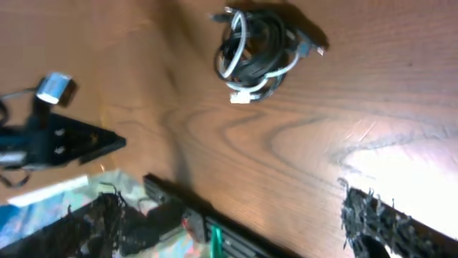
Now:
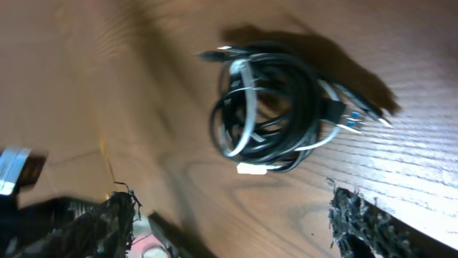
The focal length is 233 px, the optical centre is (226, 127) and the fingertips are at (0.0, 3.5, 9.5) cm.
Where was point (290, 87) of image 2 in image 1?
[268, 30]
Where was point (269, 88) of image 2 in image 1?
[255, 33]
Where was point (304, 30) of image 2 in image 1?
[281, 1]
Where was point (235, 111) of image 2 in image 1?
[231, 52]
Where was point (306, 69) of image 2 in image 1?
[279, 19]
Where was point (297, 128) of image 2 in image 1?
[269, 51]
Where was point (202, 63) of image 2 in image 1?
[211, 27]
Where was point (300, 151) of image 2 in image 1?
[272, 78]
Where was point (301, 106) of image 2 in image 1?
[273, 39]
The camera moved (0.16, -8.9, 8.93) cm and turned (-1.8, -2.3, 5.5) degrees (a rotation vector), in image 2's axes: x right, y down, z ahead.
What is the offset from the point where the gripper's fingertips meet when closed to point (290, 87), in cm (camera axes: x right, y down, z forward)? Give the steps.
In image 1: (268, 30)
Lens distortion: small
Without the rotation = (268, 30) rotated by (1.8, 2.3, -5.5) degrees = (268, 16)
Shift in y = 16 - 87 = -71 px
Pixels from centre = 16 - 127 = -111 px
Depth = (focal length * move down - pixels from centre * move ahead) / shift = (233 * (-8.9) - (-111) * 8.93) / (-71) = (-2073.7 - (-991.23)) / (-71) = -1082.47 / (-71) = 15.2 cm
Right of the camera = (x - centre x) * depth / focal length = (290 - 226) * 15.2 / 233 = 4.2 cm
Down from the camera = (y - centre y) * depth / focal length = (87 - 127) * 15.2 / 233 = -2.6 cm
From the fingertips = (right, down, depth) - fingertips = (4.2, -2.6, 15.2) - (0.0, 3.5, 9.5) = (4.2, -6.1, 5.7) cm
Would closing now pinch that exact spot? no
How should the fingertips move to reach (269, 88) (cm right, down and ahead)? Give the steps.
In image 1: (255, 33)
Lens distortion: small
Without the rotation = (255, 33) rotated by (1.8, 2.3, -5.5) degrees = (255, 21)
Shift in y = 21 - 88 = -67 px
Pixels from centre = 21 - 127 = -106 px
Depth = (focal length * move down - pixels from centre * move ahead) / shift = (233 * (-8.9) - (-106) * 8.93) / (-67) = (-2073.7 - (-946.58)) / (-67) = -1127.12 / (-67) = 16.8 cm
Right of the camera = (x - centre x) * depth / focal length = (269 - 226) * 16.8 / 233 = 3.1 cm
Down from the camera = (y - centre y) * depth / focal length = (88 - 127) * 16.8 / 233 = -2.8 cm
From the fingertips = (right, down, depth) - fingertips = (3.1, -2.8, 16.8) - (0.0, 3.5, 9.5) = (3.1, -6.3, 7.3) cm
Would closing now pinch that exact spot? no
